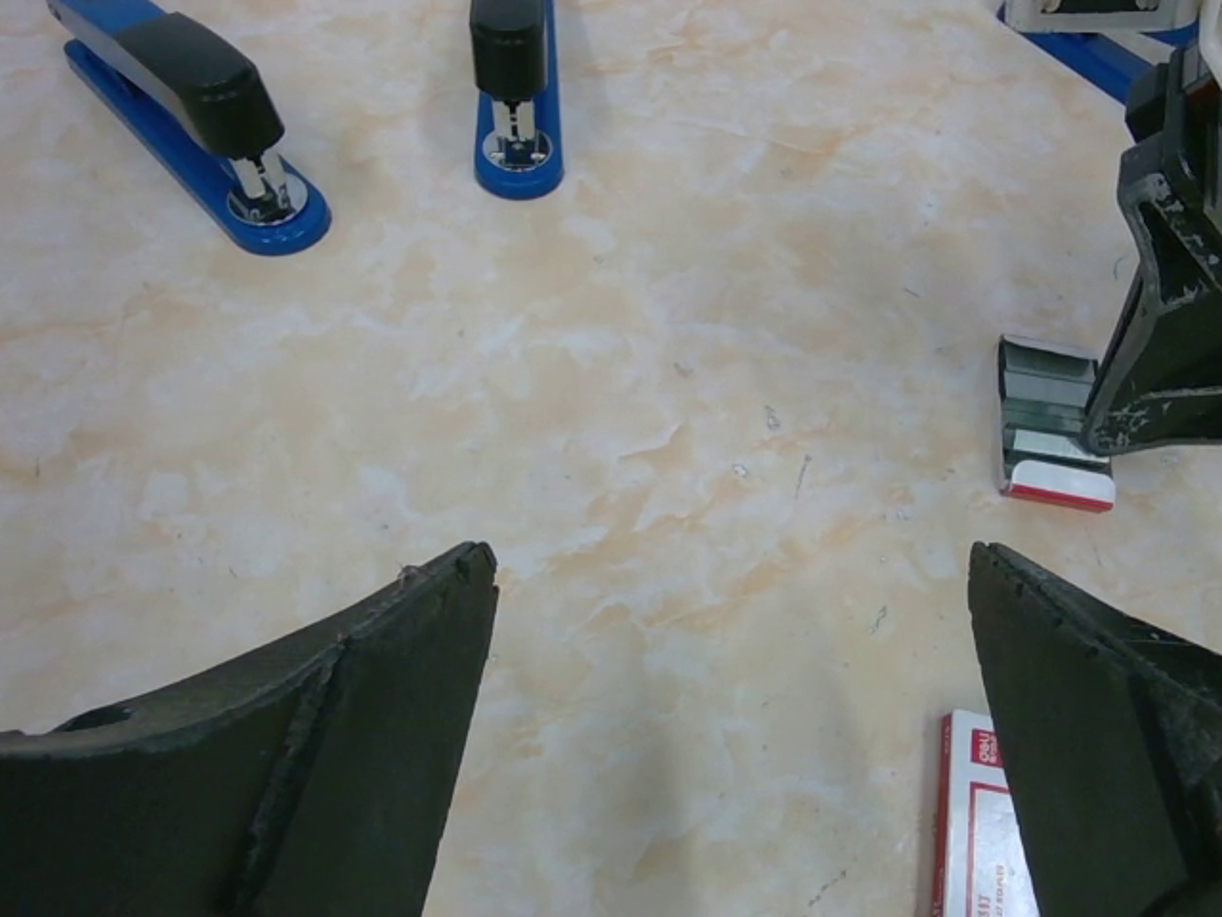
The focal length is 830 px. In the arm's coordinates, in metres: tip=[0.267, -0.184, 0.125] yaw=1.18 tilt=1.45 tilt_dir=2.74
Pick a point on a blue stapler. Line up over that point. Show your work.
Blue stapler: at (161, 67)
Spot straight below the gripper: (681, 733)
Gap right in the image ≈ -0.186 m
Gap up in the image ≈ 0.192 m
Image right, in the arm's axes = (cos(yaw), sin(yaw)) = (cos(1.18), sin(1.18)) = (0.381, 0.925)
Image up, in the arm's axes = (-sin(yaw), cos(yaw)) = (-0.925, 0.381)
Move = gap right × image right + gap up × image up = -0.186 × (0.381, 0.925) + 0.192 × (-0.925, 0.381) = (-0.248, -0.099) m
Target = tip + move = (0.267, -0.184) + (-0.248, -0.099) = (0.019, -0.283) m
Length of the move = √((-0.248)² + (-0.099)²) = 0.267 m
Lined up before the move (within 0.02 m)? 0.267 ≥ 0.02, so no
